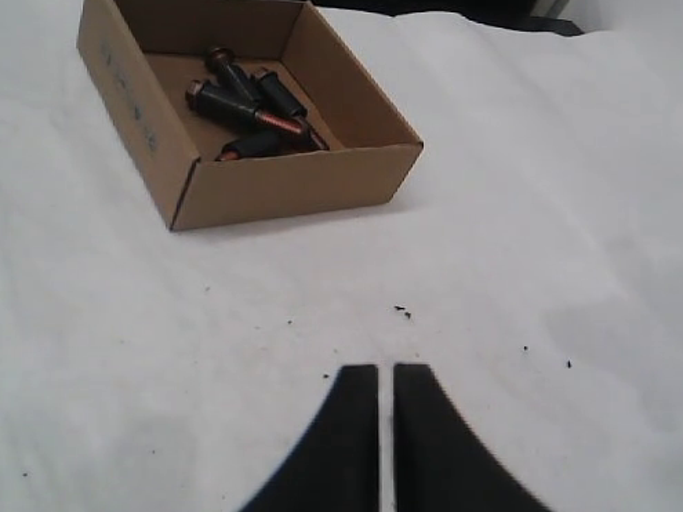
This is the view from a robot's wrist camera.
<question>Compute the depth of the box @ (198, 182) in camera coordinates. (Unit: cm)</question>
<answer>Approx. 32.4 centimetres.</answer>
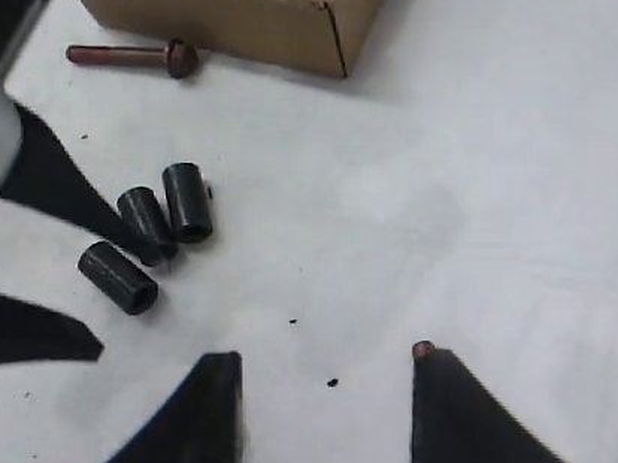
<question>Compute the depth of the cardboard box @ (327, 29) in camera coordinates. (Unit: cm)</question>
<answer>Approx. 33.1 centimetres.</answer>
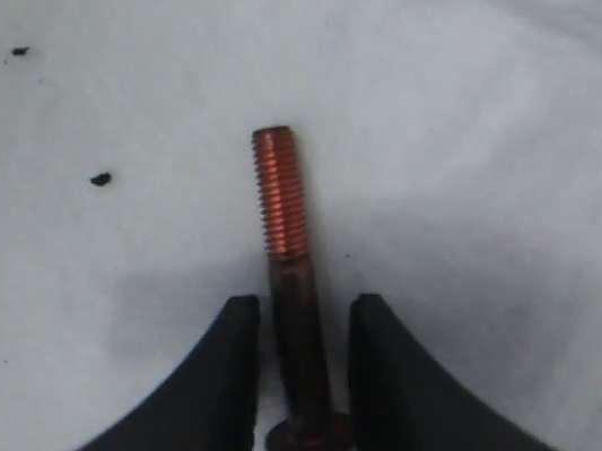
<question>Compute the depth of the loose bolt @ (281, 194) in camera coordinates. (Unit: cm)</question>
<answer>Approx. 11.1 centimetres.</answer>
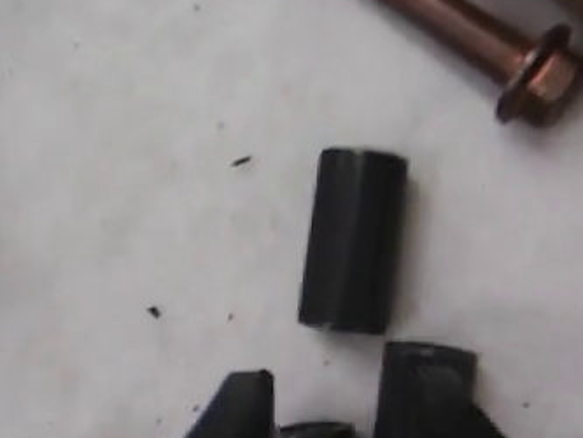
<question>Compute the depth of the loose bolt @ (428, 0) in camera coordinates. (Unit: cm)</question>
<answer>Approx. 16.5 centimetres.</answer>
